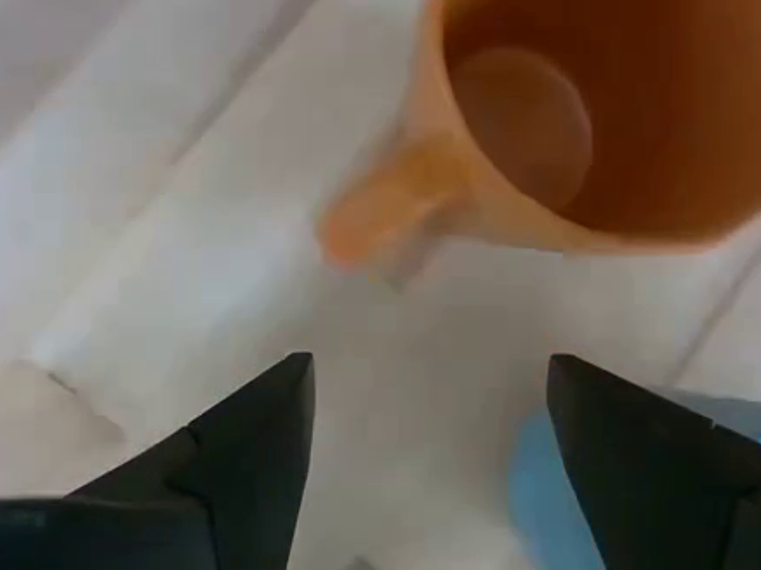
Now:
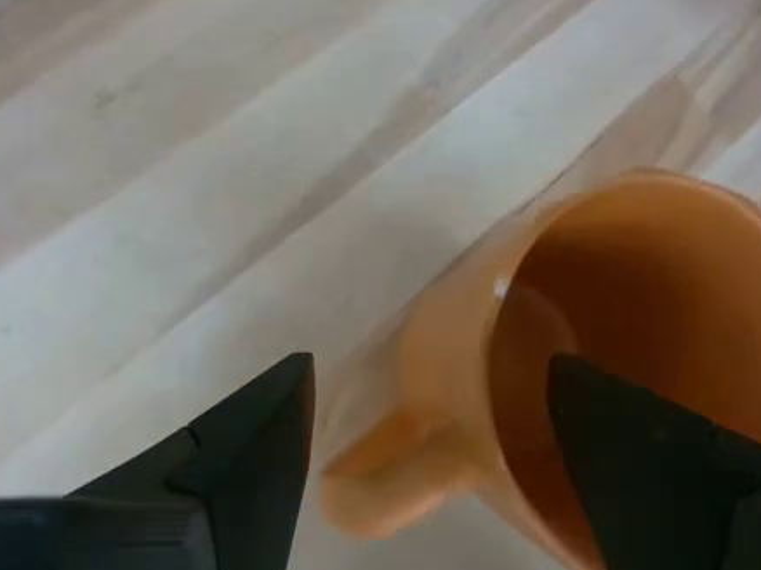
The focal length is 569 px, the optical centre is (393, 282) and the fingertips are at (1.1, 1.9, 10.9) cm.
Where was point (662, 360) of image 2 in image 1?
[664, 82]
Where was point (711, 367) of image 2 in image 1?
[711, 67]
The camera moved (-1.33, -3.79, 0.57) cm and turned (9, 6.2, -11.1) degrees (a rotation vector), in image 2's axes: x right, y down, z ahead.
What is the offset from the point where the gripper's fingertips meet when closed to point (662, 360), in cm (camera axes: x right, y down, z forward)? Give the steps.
Match in image 1: (664, 82)
Lens distortion: small
With the camera's turn undone = (664, 82) rotated by (-9, -6.2, 11.1) degrees = (607, 229)
Parallax in y = 229 - 360 = -131 px
Pixels from centre = 229 - 282 = -53 px
Depth = (focal length * move down - pixels from centre * move ahead) / parallax = (569 * (-3.79) - (-53) * 0.57) / (-131) = (-2156.51 - (-30.21)) / (-131) = -2126.3 / (-131) = 16.2 cm
Right of the camera = (x - centre x) * depth / focal length = (662 - 393) * 16.2 / 569 = 7.7 cm
Down from the camera = (y - centre y) * depth / focal length = (360 - 282) * 16.2 / 569 = 2.2 cm
Offset = (right, down, depth) - fingertips = (7.7, 2.2, 16.2) - (1.1, 1.9, 10.9) = (6.6, 0.3, 5.3) cm
Would closing now pinch that exact spot? no
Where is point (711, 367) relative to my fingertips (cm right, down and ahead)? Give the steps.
Match in image 1: (711, 67)
Lens distortion: small
With the camera's turn undone = (711, 67) rotated by (-9, -6.2, 11.1) degrees = (649, 225)
Parallax in y = 225 - 367 = -142 px
Pixels from centre = 225 - 282 = -57 px
Depth = (focal length * move down - pixels from centre * move ahead) / parallax = (569 * (-3.79) - (-57) * 0.57) / (-142) = (-2156.51 - (-32.49)) / (-142) = -2124.02 / (-142) = 15.0 cm
Right of the camera = (x - centre x) * depth / focal length = (711 - 393) * 15.0 / 569 = 8.4 cm
Down from the camera = (y - centre y) * depth / focal length = (367 - 282) * 15.0 / 569 = 2.2 cm
Offset = (right, down, depth) - fingertips = (8.4, 2.2, 15.0) - (1.1, 1.9, 10.9) = (7.3, 0.3, 4.1) cm
Would closing now pinch that exact spot? no
